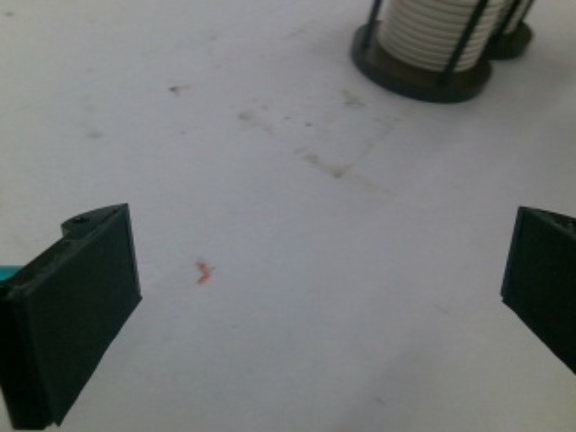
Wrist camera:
In camera coordinates, pixel <156, 372> has a depth of 139 mm.
Pixel <551, 151> lies at roughly 259 mm from the camera.
Between pixel <136, 138> and pixel <458, 86>, the one closer to the camera is pixel <136, 138>.
The distance from the camera to pixel <505, 390> is 150 mm.
Looking through the camera, pixel <416, 189> is about 218 mm away.
Along the camera's viewing axis, pixel <383, 152> is 235 mm out.
The straight-line distance between pixel <136, 138> and pixel <416, 189> is 156 mm.
